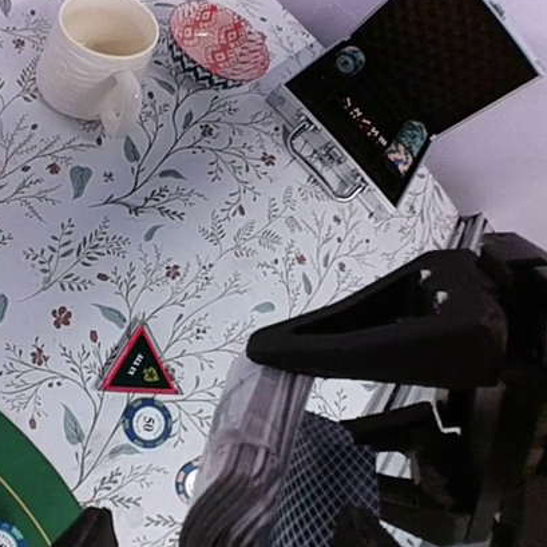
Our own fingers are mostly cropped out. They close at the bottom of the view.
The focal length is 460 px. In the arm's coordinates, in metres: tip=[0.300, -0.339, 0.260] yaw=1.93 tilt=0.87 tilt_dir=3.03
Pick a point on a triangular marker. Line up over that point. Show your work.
Triangular marker: pixel (139, 371)
Going straight down, the gripper lands at: (225, 528)
Gap right in the image ≈ 0.057 m (as if seen from straight overhead; perspective puts the point's pixel left of the landing spot)
Gap up in the image ≈ 0.073 m
Image right, in the arm's axes = (cos(yaw), sin(yaw)) = (cos(1.93), sin(1.93)) = (-0.352, 0.936)
Image up, in the arm's axes = (-sin(yaw), cos(yaw)) = (-0.936, -0.352)
Move = gap right × image right + gap up × image up = 0.057 × (-0.352, 0.936) + 0.073 × (-0.936, -0.352) = (-0.088, 0.028) m
Goal = tip + move = (0.300, -0.339) + (-0.088, 0.028) = (0.212, -0.311) m
Distance to move = √((-0.088)² + 0.028²) = 0.092 m
Lined up to begin with (within 0.02 m)? 0.092 ≥ 0.02, so no
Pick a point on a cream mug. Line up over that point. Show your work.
Cream mug: pixel (103, 36)
Going straight down, the gripper lands at: (225, 528)
Gap right in the image ≈ -0.020 m
Gap up in the image ≈ 0.366 m
Image right, in the arm's axes = (cos(yaw), sin(yaw)) = (cos(1.93), sin(1.93)) = (-0.352, 0.936)
Image up, in the arm's axes = (-sin(yaw), cos(yaw)) = (-0.936, -0.352)
Move = gap right × image right + gap up × image up = -0.020 × (-0.352, 0.936) + 0.366 × (-0.936, -0.352) = (-0.336, -0.148) m
Goal = tip + move = (0.300, -0.339) + (-0.336, -0.148) = (-0.036, -0.487) m
Distance to move = √((-0.336)² + (-0.148)²) = 0.367 m
Lined up to begin with (within 0.02 m)? 0.367 ≥ 0.02, so no
